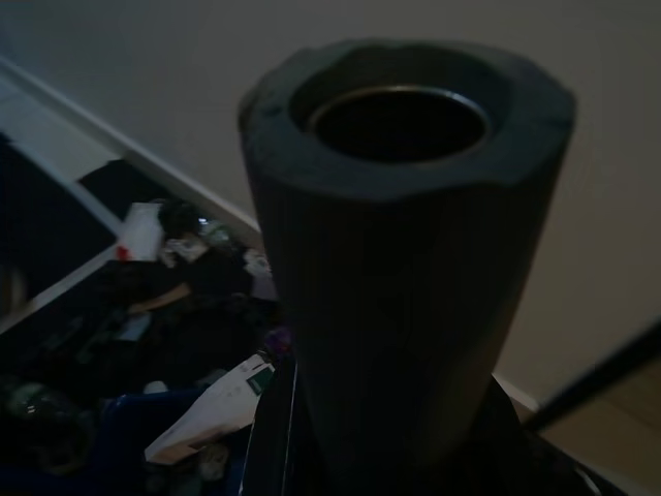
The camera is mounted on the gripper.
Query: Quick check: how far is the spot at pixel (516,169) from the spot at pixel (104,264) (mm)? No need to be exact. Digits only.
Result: 1086
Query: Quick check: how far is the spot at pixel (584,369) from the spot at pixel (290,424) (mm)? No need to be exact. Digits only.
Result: 687
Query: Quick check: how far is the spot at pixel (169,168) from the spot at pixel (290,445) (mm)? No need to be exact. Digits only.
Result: 1108
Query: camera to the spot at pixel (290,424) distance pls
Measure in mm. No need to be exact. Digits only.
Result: 67
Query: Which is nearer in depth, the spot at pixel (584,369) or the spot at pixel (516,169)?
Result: spot at pixel (516,169)
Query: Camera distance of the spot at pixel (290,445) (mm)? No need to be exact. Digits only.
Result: 65
